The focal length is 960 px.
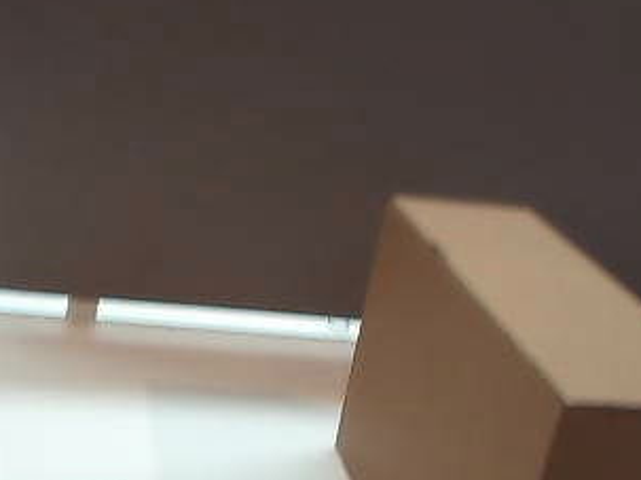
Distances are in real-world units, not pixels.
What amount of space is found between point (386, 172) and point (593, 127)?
163 mm

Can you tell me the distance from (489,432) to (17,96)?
1.276 feet

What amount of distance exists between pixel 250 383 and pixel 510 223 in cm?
22.9

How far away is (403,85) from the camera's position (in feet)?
2.280

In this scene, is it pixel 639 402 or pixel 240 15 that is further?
pixel 240 15

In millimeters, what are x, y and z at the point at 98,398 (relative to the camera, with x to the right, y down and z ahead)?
(-147, 105, 624)

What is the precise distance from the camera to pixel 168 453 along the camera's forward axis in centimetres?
58.4

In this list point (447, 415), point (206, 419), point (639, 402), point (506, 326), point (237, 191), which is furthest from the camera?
point (237, 191)

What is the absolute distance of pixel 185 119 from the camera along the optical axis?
665 mm

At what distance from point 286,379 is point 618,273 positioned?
0.965 feet

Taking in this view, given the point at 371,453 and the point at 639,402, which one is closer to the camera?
the point at 639,402

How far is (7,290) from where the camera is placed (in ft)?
2.253

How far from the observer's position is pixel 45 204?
665 millimetres

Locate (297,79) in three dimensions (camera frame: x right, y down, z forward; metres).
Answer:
(-0.017, -0.112, 0.673)

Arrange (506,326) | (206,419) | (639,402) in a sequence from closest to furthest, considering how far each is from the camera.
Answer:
1. (639,402)
2. (506,326)
3. (206,419)

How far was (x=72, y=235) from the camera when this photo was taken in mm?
679

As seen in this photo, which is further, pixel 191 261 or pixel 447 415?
pixel 191 261

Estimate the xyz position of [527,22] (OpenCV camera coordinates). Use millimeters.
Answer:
(146, -154, 699)

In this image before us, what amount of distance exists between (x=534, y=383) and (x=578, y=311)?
78 mm

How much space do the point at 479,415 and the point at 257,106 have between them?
0.317m

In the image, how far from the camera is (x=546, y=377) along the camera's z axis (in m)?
0.384

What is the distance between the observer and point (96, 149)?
65.8 centimetres

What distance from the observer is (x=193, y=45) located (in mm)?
646
